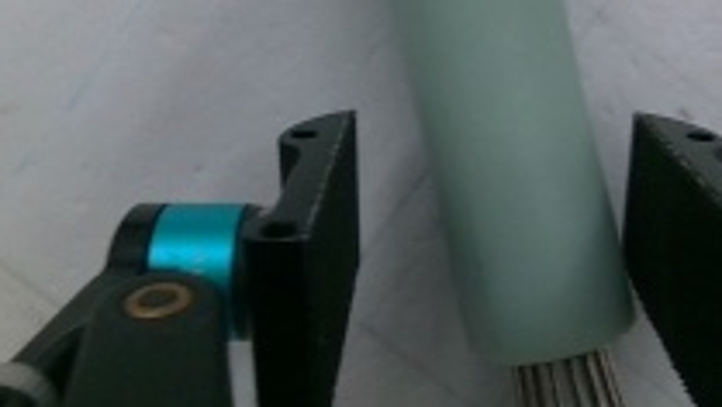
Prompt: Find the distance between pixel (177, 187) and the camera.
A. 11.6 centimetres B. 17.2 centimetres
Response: A

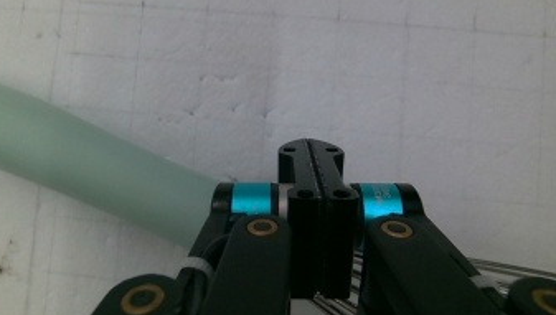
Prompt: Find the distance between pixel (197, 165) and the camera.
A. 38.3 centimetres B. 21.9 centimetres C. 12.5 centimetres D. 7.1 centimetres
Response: C

